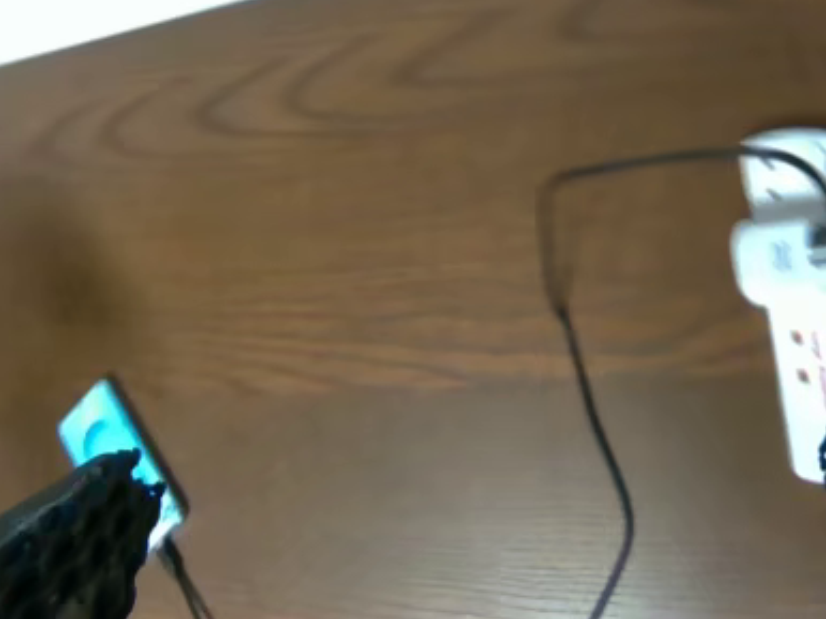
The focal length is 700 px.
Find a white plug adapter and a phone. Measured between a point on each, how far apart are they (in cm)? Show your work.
White plug adapter: pixel (782, 266), depth ≈ 38.9 cm
Phone: pixel (97, 429), depth ≈ 59.2 cm
Offset in the image plane ≈ 51.4 cm
Depth offset = 59.2 - 38.9 = 20.3 cm
Straight-line distance = √(offset in the image plane² + depth offset²) = √(51.4² + 20.3²) = 55.3 cm
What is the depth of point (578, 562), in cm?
44.9
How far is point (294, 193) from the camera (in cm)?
57.7
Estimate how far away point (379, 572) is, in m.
0.493
